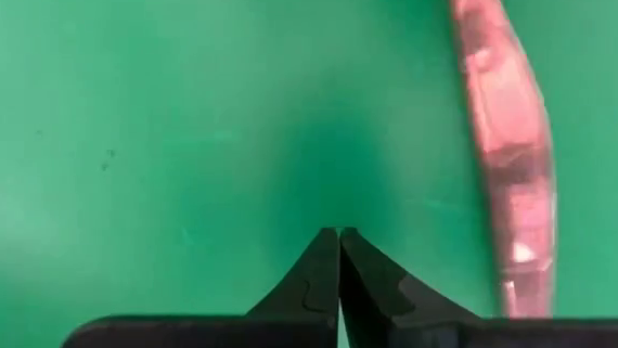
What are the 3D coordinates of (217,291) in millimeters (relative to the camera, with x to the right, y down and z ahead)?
(-31, 39, 116)

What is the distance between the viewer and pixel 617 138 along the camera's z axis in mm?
107

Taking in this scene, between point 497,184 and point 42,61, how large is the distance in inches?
5.80

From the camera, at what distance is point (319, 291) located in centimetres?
6.6

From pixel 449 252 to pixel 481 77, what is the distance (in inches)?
2.14

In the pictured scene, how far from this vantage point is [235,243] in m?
0.11

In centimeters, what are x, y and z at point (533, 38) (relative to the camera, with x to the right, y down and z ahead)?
(6.6, -4.0, 10.4)

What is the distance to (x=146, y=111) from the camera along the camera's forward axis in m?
0.11

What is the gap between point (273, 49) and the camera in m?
0.11

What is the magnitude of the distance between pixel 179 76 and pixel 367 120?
60 mm

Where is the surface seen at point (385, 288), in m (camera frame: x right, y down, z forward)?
(0.015, 0.022, 0.067)

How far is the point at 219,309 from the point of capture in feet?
0.38

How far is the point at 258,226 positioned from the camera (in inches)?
4.45

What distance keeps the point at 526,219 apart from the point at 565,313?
0.118 ft

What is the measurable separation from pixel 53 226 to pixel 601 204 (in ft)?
0.58

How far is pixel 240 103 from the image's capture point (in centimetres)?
10.9

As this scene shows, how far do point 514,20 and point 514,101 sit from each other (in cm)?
2.4

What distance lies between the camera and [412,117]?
10.8 cm
